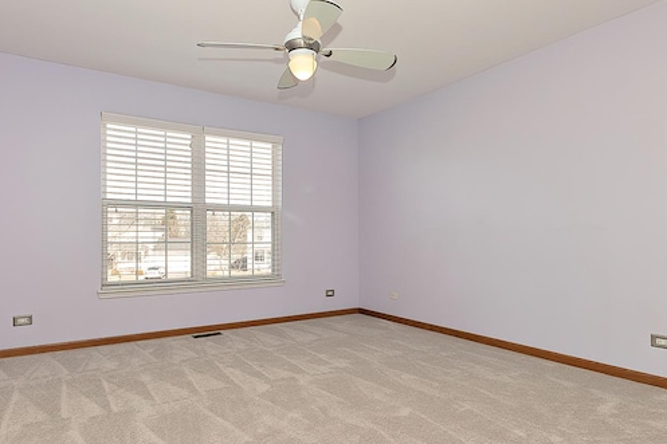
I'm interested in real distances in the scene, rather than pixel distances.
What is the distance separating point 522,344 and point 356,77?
3.11 metres

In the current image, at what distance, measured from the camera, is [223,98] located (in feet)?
17.2

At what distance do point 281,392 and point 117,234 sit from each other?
2.61m

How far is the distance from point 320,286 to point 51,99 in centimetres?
373

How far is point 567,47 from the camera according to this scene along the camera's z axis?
3.87 m

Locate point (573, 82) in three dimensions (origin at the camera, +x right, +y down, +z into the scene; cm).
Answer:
(205, -120, 383)

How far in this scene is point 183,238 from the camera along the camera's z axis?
16.3 feet

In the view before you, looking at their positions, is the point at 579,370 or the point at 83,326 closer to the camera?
the point at 579,370

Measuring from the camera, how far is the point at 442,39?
12.5 feet

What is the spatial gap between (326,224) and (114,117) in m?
2.89

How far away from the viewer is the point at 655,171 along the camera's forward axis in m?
3.32

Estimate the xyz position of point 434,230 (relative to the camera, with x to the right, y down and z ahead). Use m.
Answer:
(1.16, 0.09, 5.18)

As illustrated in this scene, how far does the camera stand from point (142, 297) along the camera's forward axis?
465cm

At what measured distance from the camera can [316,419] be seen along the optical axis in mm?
2669

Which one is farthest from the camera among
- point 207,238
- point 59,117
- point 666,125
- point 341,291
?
point 341,291

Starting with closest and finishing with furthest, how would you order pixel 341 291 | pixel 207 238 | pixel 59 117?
pixel 59 117 → pixel 207 238 → pixel 341 291

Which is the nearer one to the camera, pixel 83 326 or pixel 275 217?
pixel 83 326

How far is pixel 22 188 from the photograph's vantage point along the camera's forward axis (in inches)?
160

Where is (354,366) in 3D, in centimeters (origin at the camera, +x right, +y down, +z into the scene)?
(18, 121, 374)

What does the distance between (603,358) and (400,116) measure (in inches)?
136

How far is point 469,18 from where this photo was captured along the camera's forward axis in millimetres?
3436

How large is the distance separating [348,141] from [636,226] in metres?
3.74

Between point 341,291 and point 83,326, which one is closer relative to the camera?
point 83,326
